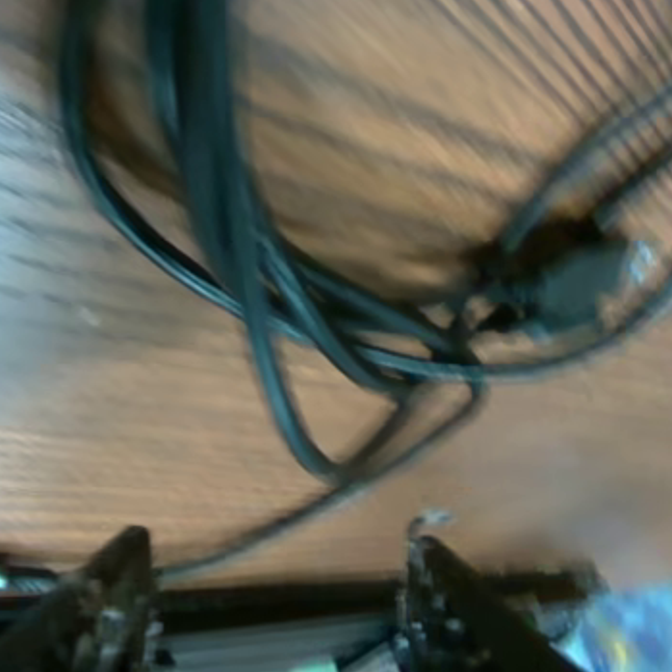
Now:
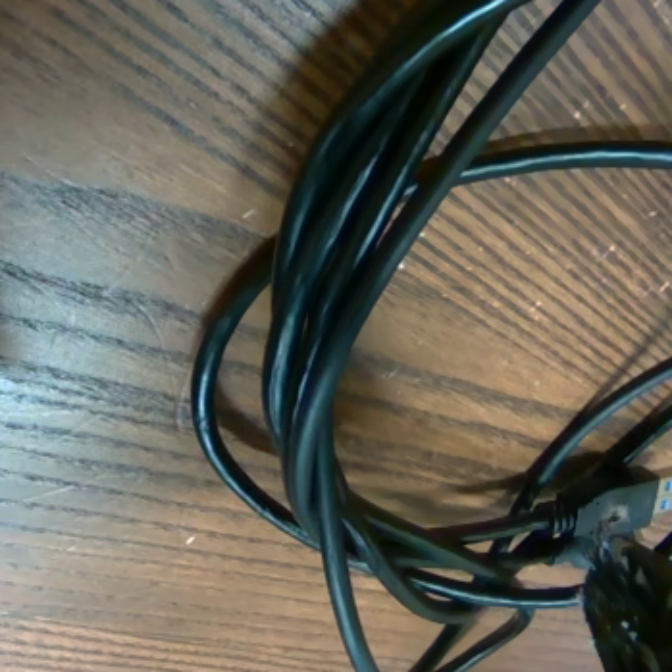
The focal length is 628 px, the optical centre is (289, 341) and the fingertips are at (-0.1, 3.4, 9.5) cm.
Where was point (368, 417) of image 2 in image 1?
[306, 157]
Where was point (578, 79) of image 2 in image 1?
out of view
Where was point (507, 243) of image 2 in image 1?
out of view
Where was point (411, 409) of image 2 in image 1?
[357, 147]
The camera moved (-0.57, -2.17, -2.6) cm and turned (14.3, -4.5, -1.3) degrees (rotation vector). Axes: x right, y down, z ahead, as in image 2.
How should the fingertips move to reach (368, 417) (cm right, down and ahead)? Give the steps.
Match in image 1: (306, 157)
Lens distortion: small
With the camera's turn undone = (306, 157) rotated by (-14.3, 4.5, 1.3) degrees = (356, 319)
Parallax in y = 319 - 417 = -98 px
Pixels from centre = 319 - 341 = -22 px
Depth = (focal length * move down - pixels from centre * move ahead) / parallax = (628 * (-2.17) - (-22) * (-2.6)) / (-98) = (-1362.76 - 57.2) / (-98) = -1419.96 / (-98) = 14.5 cm
Right of the camera = (x - centre x) * depth / focal length = (368 - 289) * 14.5 / 628 = 1.8 cm
Down from the camera = (y - centre y) * depth / focal length = (417 - 341) * 14.5 / 628 = 1.8 cm
From the fingertips = (right, down, depth) - fingertips = (1.8, 1.8, 14.5) - (-0.1, 3.4, 9.5) = (1.9, -1.6, 5.0) cm
Would the fingertips close on that exact spot? no
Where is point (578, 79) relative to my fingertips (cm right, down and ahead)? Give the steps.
Match in image 1: out of view, so can't triangulate
Estimated depth ≈ 11.0 cm
Right of the camera = (x - centre x) * depth / focal length = (578 - 289) * 11.0 / 628 = 5.1 cm
Down from the camera = (y - centre y) * depth / focal length = (79 - 341) * 11.0 / 628 = -4.6 cm
From the fingertips = (right, down, depth) - fingertips = (5.1, -4.6, 11.0) - (-0.1, 3.4, 9.5) = (5.2, -8.0, 1.5) cm
Would the fingertips close on that exact spot? no
